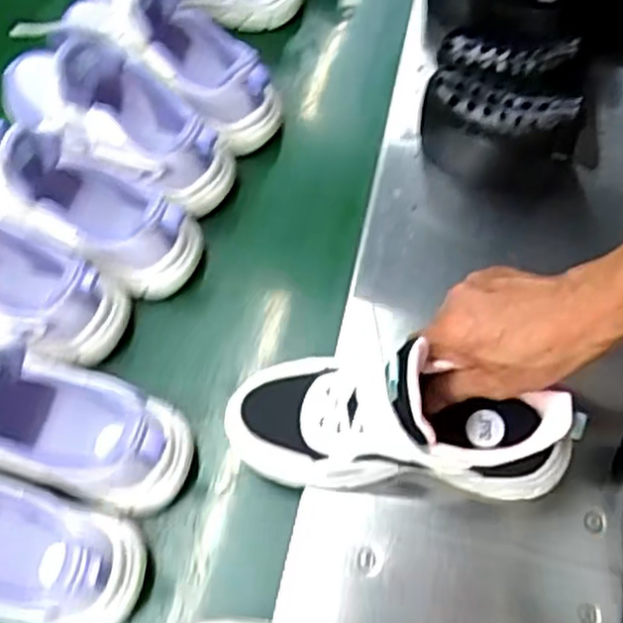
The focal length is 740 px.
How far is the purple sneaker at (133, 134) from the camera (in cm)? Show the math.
Edge pixels: (12, 61), (234, 181)
Actual size across the line of sight ≈ 22.8 cm
Apparent size = √((234 - 12)² + (181 - 61)²) = 252 px
Distance = focal length · actual size / apparent size = 740 · 22.8 / 252 = 67.0 cm
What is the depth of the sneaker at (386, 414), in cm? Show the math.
Edge pixels: (226, 404), (582, 425)
Actual size across the line of sight ≈ 24.3 cm
Apparent size = √((582 - 226)² + (425 - 404)²) = 357 px
Distance = focal length · actual size / apparent size = 740 · 24.3 / 357 = 50.4 cm
